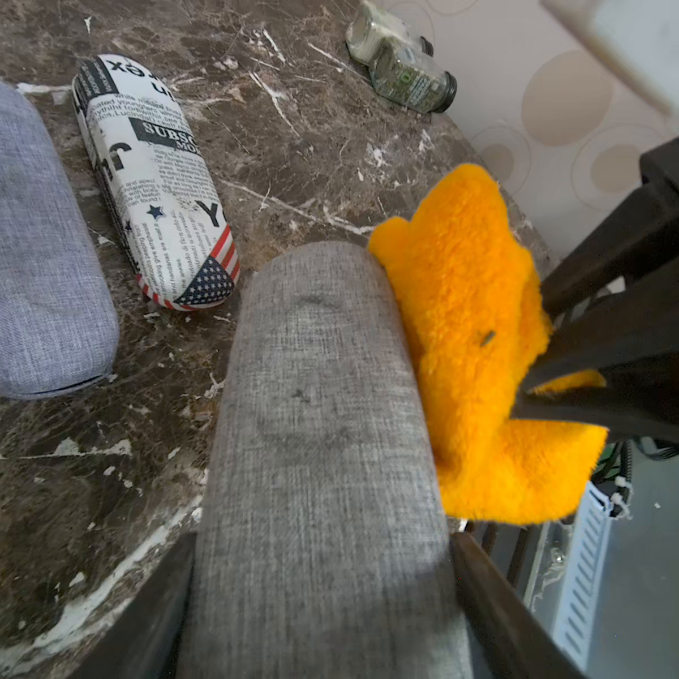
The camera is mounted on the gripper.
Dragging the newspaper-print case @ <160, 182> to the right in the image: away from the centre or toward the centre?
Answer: toward the centre
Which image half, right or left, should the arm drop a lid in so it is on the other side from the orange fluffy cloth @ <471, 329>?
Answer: left
